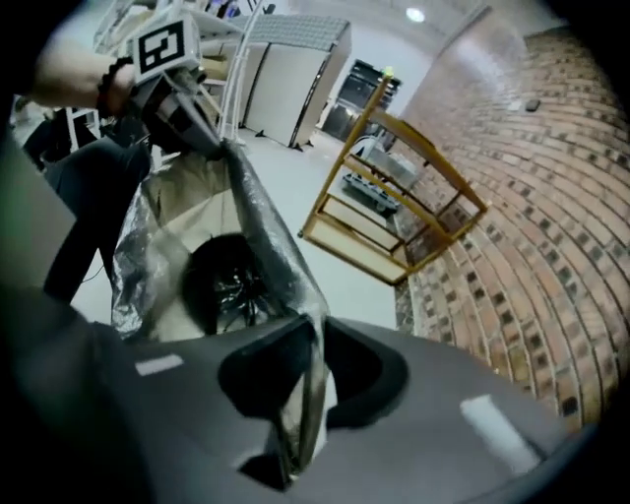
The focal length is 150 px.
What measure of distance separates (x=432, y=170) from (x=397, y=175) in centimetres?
32.2

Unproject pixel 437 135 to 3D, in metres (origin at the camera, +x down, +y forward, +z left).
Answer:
(-1.187, 1.090, -1.277)

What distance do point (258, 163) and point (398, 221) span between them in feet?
4.49

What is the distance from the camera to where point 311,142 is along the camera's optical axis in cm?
253.3

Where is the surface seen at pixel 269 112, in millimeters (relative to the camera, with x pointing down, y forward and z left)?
(-1778, 1520, 630)

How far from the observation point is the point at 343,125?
12.868 feet

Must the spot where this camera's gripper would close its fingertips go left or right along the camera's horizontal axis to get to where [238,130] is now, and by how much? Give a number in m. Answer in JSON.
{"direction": "left", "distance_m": 1.099}

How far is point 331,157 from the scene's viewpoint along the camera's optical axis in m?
2.27

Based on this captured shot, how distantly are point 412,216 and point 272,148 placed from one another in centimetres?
169.2

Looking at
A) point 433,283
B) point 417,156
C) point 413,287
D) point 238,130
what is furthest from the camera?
point 238,130

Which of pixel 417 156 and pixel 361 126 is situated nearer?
pixel 361 126

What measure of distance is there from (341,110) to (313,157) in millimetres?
3577

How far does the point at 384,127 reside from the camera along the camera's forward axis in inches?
21.11

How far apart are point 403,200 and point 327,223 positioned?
0.35 metres

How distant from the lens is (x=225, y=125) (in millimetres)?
1565

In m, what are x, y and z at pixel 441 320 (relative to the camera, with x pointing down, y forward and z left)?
(0.312, 0.487, -0.530)

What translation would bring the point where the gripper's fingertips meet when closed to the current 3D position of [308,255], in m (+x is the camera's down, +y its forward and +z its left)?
(-0.011, 0.655, 0.036)

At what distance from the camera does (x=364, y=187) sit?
1.33 m

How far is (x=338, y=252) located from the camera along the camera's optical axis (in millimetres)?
796

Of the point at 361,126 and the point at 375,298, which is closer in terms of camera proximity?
the point at 361,126

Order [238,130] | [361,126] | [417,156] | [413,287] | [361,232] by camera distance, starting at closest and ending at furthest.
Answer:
[361,126], [413,287], [361,232], [417,156], [238,130]

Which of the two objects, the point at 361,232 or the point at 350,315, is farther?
the point at 361,232

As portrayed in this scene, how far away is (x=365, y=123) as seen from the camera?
42.8 centimetres

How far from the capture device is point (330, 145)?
3031 millimetres

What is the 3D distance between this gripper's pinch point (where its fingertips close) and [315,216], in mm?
617

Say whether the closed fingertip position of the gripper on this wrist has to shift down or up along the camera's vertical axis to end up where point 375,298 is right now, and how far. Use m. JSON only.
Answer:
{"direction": "down", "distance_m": 0.228}

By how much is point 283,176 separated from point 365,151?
75.0 centimetres
